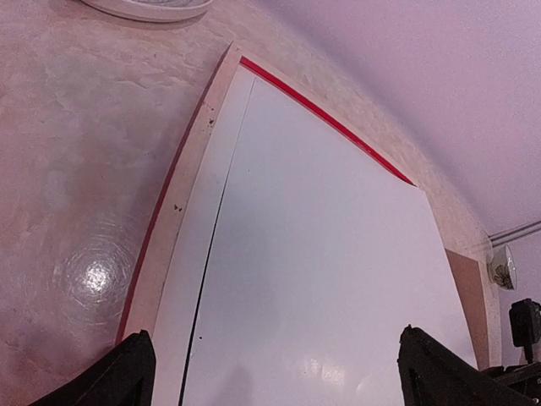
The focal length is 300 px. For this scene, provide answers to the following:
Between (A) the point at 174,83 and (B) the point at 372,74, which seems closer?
(A) the point at 174,83

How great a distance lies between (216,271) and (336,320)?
0.113 m

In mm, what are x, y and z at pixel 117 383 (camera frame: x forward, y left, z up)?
(68, 45, -52)

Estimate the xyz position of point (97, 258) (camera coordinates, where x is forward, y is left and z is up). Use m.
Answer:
(0.150, 0.099, -0.031)

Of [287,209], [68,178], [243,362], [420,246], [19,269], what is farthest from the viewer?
[420,246]

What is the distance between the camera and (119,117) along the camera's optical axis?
0.188 m

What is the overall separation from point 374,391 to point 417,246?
196 mm

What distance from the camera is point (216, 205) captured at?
0.212m

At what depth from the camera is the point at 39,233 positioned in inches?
5.20

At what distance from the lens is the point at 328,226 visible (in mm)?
266

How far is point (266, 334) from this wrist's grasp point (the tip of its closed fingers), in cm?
11.0

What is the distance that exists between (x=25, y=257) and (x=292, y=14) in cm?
44.6

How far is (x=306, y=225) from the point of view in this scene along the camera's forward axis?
9.95 inches

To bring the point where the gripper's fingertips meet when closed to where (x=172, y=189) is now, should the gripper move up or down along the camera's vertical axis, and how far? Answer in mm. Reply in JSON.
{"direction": "up", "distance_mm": 60}

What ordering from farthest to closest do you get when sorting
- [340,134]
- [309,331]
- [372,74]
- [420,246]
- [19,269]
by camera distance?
[372,74] → [420,246] → [340,134] → [309,331] → [19,269]

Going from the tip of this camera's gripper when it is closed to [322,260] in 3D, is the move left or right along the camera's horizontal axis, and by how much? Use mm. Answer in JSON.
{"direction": "right", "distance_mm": 42}

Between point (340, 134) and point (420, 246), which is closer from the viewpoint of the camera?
point (340, 134)

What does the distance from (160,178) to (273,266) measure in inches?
4.09

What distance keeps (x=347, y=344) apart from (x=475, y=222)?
62.0 cm

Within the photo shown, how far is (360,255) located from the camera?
0.277 metres

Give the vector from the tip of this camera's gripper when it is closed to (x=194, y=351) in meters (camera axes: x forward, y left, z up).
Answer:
(0.068, 0.048, -0.039)

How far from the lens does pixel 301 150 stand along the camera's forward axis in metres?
0.288

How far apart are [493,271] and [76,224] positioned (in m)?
0.800

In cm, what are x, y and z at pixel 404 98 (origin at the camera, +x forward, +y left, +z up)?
(47.2, -23.6, 18.6)

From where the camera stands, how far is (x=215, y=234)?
20.3 centimetres

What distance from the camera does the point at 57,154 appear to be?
0.152 meters

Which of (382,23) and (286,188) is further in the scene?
(382,23)
